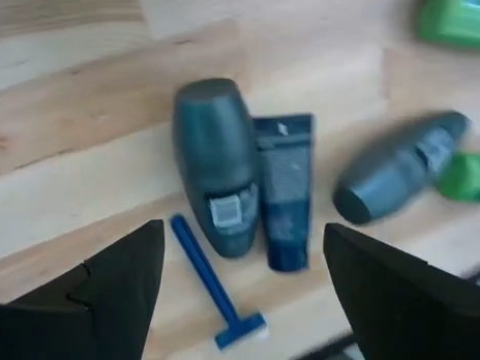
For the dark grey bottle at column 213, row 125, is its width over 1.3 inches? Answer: yes
